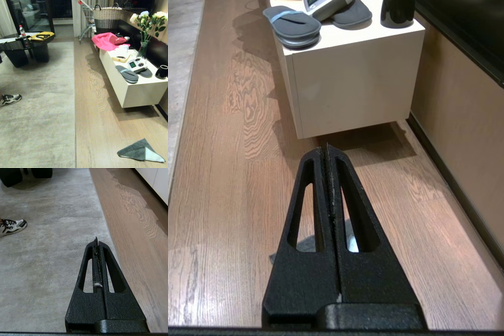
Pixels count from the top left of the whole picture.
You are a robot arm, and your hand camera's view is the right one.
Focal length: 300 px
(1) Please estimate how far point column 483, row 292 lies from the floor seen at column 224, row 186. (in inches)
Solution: 31.6 inches
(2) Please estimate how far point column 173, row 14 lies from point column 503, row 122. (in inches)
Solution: 91.3 inches
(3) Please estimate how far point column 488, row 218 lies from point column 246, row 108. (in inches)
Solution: 39.1 inches
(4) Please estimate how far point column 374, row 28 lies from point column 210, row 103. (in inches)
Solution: 32.4 inches
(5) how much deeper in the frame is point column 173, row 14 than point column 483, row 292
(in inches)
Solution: 51.3 inches
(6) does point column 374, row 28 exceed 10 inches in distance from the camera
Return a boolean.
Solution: true
